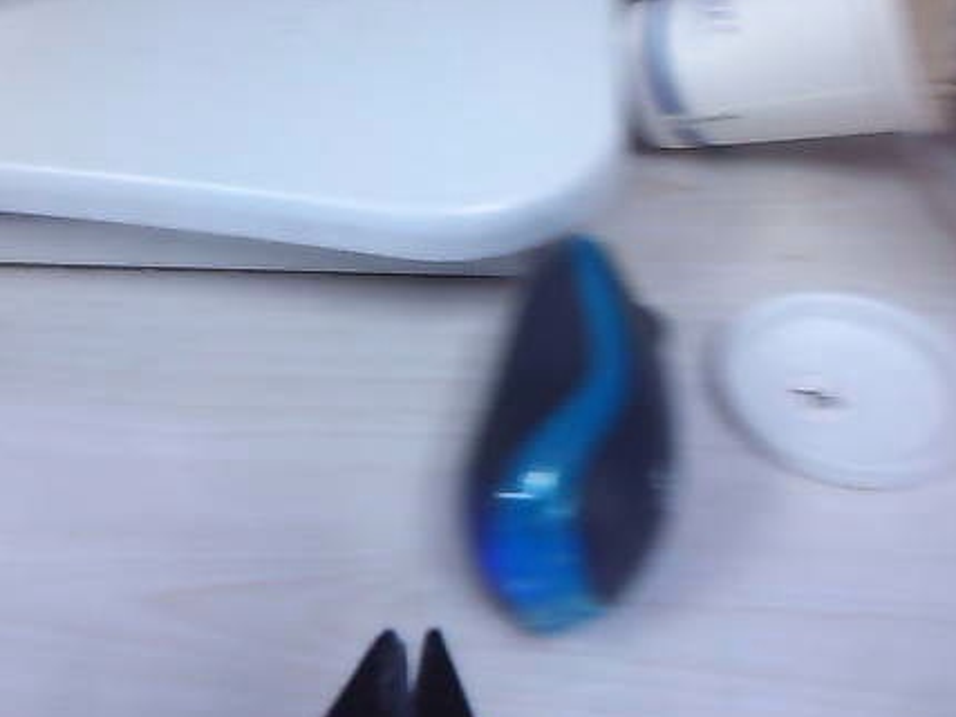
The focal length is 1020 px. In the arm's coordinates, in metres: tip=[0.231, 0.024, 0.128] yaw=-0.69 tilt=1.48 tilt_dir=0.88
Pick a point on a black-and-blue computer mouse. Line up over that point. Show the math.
Black-and-blue computer mouse: pixel (574, 435)
Going straight down, the gripper lands: below the picture
Offset right in the picture ≈ 0.018 m
Offset up in the picture ≈ 0.090 m
Picture right, in the arm's axes = (cos(yaw), sin(yaw)) = (cos(-0.69), sin(-0.69)) = (0.771, -0.637)
Picture up, in the arm's axes = (-sin(yaw), cos(yaw)) = (0.637, 0.771)
Move = offset right · picture right + offset up · picture up = 0.018 · (0.771, -0.637) + 0.090 · (0.637, 0.771) = (0.071, 0.058) m
Goal = tip + move = (0.231, 0.024) + (0.071, 0.058) = (0.302, 0.082) m
Length of the move = √(0.071² + 0.058²) = 0.092 m
Lined up before moving (within 0.02 m)? 0.092 ≥ 0.02, so no
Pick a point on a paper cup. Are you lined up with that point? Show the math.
Paper cup: pixel (800, 32)
Going straight down, the gripper lands: below the picture
Offset right in the picture ≈ 0.091 m
Offset up in the picture ≈ 0.232 m
Picture right, in the arm's axes = (cos(yaw), sin(yaw)) = (cos(-0.69), sin(-0.69)) = (0.771, -0.637)
Picture up, in the arm's axes = (-sin(yaw), cos(yaw)) = (0.637, 0.771)
Move = offset right · picture right + offset up · picture up = 0.091 · (0.771, -0.637) + 0.232 · (0.637, 0.771) = (0.218, 0.121) m
Goal = tip + move = (0.231, 0.024) + (0.218, 0.121) = (0.449, 0.145) m
Length of the move = √(0.218² + 0.121²) = 0.249 m
Lined up (within 0.02 m)? 0.249 ≥ 0.02, so no
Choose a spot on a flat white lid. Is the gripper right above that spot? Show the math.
Flat white lid: pixel (854, 390)
Going straight down, the gripper lands: below the picture
Offset right in the picture ≈ 0.097 m
Offset up in the picture ≈ 0.149 m
Picture right, in the arm's axes = (cos(yaw), sin(yaw)) = (cos(-0.69), sin(-0.69)) = (0.771, -0.637)
Picture up, in the arm's axes = (-sin(yaw), cos(yaw)) = (0.637, 0.771)
Move = offset right · picture right + offset up · picture up = 0.097 · (0.771, -0.637) + 0.149 · (0.637, 0.771) = (0.170, 0.053) m
Goal = tip + move = (0.231, 0.024) + (0.170, 0.053) = (0.401, 0.077) m
Length of the move = √(0.170² + 0.053²) = 0.178 m
Lined up (within 0.02 m)? 0.178 ≥ 0.02, so no
